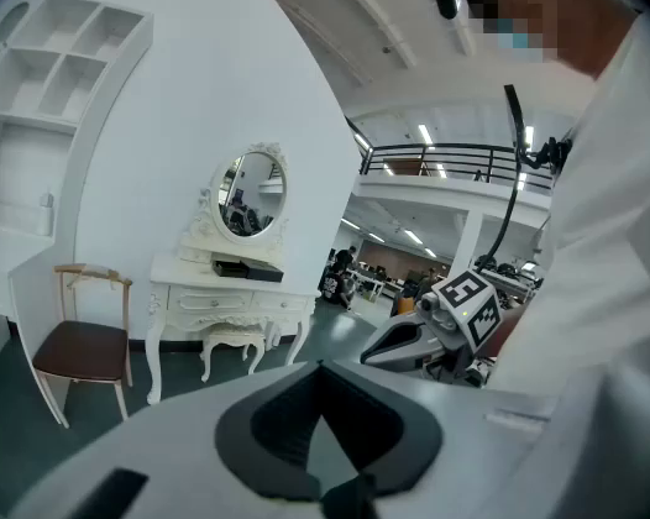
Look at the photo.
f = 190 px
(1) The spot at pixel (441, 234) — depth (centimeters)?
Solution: around 487.5 cm
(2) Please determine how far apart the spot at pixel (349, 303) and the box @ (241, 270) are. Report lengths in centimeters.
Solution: around 322.7 cm
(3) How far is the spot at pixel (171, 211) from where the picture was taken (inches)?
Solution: around 36.0 in
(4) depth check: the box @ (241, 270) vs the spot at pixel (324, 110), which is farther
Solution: the spot at pixel (324, 110)
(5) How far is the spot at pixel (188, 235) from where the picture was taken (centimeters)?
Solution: around 97.8 cm
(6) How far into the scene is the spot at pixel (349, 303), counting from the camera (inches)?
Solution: around 155.4 in
